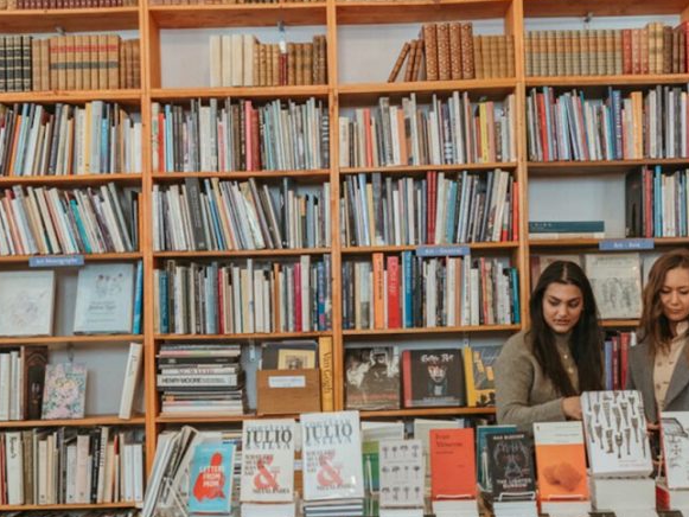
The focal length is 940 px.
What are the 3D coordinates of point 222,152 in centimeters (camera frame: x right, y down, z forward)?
(-58, -50, 450)

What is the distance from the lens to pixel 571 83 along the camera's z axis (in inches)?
172

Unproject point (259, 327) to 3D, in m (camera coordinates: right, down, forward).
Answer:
(-0.40, 0.33, 4.46)

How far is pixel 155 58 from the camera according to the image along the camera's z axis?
468 centimetres

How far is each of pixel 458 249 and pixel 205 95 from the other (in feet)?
4.59

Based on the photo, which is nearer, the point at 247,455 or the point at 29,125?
the point at 247,455

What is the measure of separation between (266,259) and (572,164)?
156 centimetres

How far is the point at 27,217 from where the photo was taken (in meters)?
4.55

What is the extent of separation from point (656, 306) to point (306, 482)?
1468 millimetres

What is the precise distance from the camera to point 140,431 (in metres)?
4.63

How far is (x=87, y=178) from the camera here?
448cm

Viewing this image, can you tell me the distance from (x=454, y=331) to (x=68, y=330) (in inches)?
76.6

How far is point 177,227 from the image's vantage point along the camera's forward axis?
449 cm

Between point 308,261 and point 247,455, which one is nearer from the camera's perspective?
point 247,455

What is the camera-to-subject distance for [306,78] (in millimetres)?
4483

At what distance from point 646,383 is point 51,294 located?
2.88m

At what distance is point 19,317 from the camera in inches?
182

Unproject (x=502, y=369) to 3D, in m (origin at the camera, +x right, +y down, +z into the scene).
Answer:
(0.55, 0.39, 3.27)

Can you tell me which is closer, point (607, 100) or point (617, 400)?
point (617, 400)

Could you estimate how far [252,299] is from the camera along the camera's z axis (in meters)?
4.48

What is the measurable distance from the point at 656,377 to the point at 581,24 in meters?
2.26
